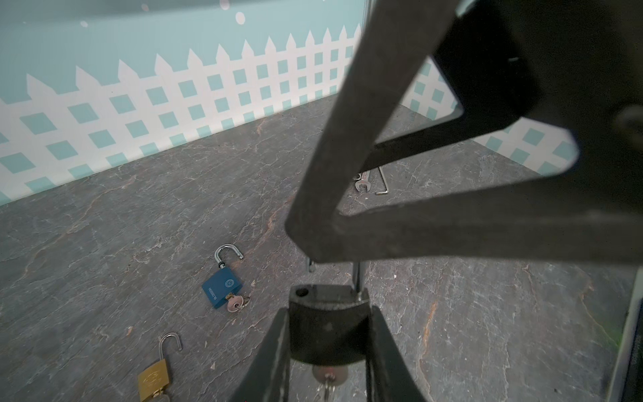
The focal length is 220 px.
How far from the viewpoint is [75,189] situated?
40.4cm

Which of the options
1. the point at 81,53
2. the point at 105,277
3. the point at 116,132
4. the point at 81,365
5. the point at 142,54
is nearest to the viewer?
the point at 81,365

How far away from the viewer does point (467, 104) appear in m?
0.10

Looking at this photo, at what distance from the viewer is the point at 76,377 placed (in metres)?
0.23

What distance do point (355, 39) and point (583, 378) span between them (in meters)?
0.81

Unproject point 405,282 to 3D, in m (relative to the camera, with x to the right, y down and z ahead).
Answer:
(0.109, 0.114, 0.309)

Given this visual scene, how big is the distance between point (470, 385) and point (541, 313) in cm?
14.0

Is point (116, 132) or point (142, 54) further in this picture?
point (116, 132)

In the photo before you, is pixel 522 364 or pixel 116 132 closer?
pixel 522 364

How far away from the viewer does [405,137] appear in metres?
0.10

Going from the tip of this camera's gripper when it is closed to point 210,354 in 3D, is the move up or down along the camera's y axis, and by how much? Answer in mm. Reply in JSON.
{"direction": "down", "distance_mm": 116}

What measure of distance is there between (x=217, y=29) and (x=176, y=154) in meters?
0.26

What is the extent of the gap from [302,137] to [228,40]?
0.25 m

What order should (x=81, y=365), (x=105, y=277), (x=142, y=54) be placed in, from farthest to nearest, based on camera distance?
(x=142, y=54) → (x=105, y=277) → (x=81, y=365)

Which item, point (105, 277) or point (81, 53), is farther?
point (81, 53)

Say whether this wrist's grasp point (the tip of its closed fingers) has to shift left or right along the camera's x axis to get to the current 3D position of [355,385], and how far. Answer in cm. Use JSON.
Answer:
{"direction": "right", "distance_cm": 3.1}

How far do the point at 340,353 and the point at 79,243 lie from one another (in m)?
0.45

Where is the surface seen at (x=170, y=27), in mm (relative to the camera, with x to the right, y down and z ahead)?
(-296, -298, 427)

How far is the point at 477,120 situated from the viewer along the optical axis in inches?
3.82

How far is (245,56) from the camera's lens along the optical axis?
535 millimetres

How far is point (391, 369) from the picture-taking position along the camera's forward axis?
0.06 meters

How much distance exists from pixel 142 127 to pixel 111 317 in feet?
1.21

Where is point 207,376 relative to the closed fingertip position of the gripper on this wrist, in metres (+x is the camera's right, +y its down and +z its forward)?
(-0.124, 0.128, 0.141)

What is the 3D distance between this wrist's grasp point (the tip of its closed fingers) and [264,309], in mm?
219

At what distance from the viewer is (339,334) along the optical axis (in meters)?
0.08

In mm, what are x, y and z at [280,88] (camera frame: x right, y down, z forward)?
(-128, -280, 633)

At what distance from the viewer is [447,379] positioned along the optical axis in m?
0.24
